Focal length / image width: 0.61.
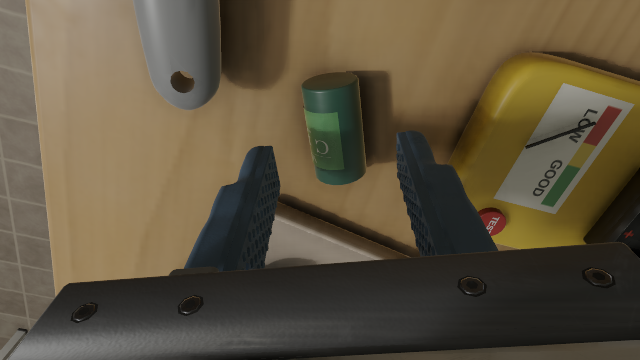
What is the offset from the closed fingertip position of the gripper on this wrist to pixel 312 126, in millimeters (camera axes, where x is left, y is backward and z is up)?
(10, -13, 16)

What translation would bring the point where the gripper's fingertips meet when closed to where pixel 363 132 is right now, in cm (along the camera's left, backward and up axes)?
(-1.5, -3.7, 1.6)

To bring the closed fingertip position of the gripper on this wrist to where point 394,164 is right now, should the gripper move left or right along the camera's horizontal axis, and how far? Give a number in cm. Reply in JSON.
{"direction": "right", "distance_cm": 3.3}

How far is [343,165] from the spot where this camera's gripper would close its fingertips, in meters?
0.019

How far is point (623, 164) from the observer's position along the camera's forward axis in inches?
7.26

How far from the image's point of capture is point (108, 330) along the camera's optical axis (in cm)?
7.0

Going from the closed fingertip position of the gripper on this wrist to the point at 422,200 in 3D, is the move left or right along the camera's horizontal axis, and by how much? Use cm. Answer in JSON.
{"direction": "right", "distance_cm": 2.3}

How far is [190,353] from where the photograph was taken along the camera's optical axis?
0.210 feet

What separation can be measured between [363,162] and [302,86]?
4.6 cm

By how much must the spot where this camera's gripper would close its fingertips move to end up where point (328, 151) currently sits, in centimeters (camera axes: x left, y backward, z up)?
(0.3, -1.5, 0.5)

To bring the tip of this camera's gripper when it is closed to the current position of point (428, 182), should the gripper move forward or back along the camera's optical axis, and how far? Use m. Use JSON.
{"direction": "back", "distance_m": 0.043}

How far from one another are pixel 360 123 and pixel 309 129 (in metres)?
0.023

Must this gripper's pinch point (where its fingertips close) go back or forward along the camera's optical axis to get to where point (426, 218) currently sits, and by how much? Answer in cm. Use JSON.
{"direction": "back", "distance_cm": 5.6}

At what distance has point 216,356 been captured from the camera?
2.51 inches

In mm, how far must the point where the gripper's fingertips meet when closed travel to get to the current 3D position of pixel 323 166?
22

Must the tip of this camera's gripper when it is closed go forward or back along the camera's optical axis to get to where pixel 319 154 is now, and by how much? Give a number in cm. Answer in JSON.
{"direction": "forward", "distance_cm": 1.9}

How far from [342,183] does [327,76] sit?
50 mm

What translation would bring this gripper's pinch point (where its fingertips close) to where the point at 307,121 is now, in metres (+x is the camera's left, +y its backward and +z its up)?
(0.012, -0.016, 0.018)

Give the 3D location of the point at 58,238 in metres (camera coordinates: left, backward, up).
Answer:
(0.159, -0.241, -0.036)

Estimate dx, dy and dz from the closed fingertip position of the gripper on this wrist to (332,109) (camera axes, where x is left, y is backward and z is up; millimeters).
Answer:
(1, -5, 22)
